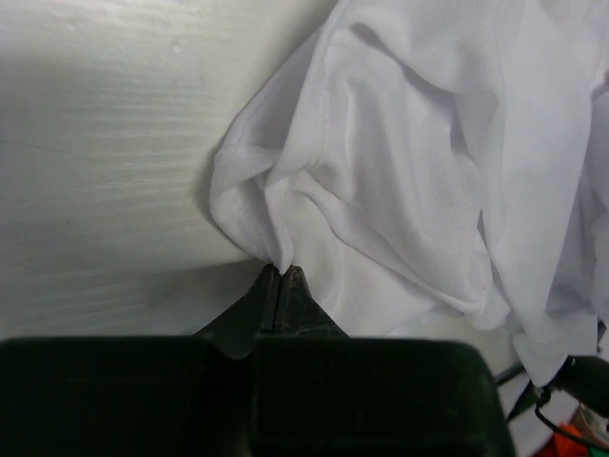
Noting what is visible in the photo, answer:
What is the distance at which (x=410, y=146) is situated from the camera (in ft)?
0.466

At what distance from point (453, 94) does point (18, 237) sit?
155 mm

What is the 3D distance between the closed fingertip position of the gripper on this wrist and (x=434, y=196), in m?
0.069

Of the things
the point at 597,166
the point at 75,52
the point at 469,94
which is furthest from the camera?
the point at 597,166

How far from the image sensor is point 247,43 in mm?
115

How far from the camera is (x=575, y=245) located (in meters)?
0.255

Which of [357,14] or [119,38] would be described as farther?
[357,14]

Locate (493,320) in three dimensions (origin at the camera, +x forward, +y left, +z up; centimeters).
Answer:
(23.3, -12.3, -5.5)

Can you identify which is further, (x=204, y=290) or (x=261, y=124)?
(x=204, y=290)

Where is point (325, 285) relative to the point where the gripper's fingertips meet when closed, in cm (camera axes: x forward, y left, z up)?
(0.3, -1.7, -0.5)

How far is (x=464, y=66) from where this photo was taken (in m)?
0.134

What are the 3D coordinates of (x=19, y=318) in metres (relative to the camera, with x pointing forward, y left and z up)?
(0.110, 0.083, -0.026)

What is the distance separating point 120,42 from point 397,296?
0.462ft

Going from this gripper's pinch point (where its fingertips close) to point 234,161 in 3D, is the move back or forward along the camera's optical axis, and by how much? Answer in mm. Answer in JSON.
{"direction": "back", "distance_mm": 29}

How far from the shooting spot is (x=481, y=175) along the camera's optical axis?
0.164 metres

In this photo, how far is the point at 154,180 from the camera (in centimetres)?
11.5

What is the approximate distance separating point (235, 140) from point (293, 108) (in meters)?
0.021

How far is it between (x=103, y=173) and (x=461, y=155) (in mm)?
138

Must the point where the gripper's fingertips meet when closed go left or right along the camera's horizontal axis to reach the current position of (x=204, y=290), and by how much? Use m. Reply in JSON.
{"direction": "left", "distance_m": 0.030}

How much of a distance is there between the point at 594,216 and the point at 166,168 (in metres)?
0.271

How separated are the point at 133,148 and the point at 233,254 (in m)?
0.053

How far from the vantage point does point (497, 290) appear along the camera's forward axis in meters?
0.222

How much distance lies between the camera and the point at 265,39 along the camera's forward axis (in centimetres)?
11.7

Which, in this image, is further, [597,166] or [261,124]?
[597,166]

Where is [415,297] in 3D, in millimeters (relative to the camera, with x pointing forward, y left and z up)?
(173, -55, -30)

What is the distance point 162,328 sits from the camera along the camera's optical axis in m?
0.138

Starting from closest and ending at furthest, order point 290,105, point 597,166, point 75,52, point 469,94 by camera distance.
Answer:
point 75,52 < point 290,105 < point 469,94 < point 597,166
